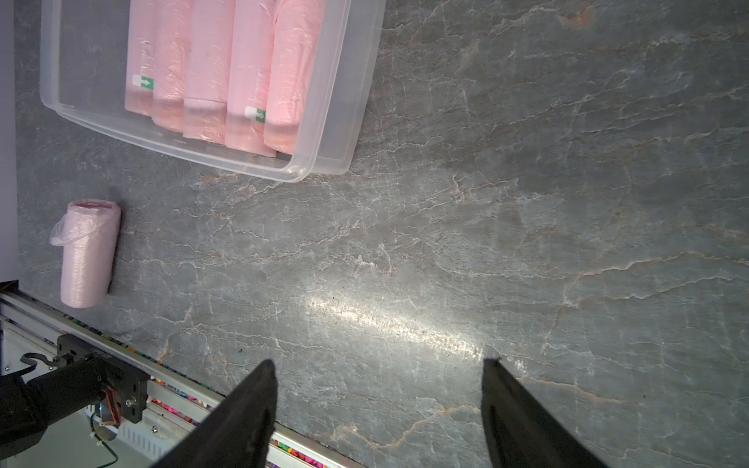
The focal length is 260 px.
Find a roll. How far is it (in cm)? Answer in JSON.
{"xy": [87, 229], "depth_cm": 32.7}
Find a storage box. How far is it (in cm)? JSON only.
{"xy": [84, 26], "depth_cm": 35.8}
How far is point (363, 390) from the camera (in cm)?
26.3
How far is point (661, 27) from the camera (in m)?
0.176
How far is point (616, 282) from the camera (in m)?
0.193
